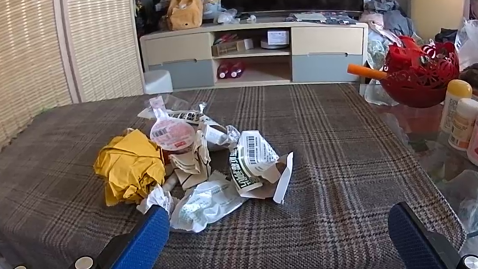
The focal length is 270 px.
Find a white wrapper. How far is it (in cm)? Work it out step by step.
Location: (208, 207)
Edges: (190, 190), (214, 222)
Size in the image = √((214 - 190)² + (222 - 190)²) = 40 px
True size ≈ 4.5 cm
Depth = focal length · true size / size in the image = 270 · 4.5 / 40 = 30.4 cm
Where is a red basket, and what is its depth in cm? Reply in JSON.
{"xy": [421, 76], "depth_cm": 48.8}
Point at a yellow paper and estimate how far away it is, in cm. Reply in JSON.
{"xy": [128, 168], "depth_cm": 27.1}
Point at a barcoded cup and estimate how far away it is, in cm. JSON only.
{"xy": [251, 163], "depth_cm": 35.1}
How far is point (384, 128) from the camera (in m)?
0.470
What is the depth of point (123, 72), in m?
1.113
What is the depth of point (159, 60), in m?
1.638
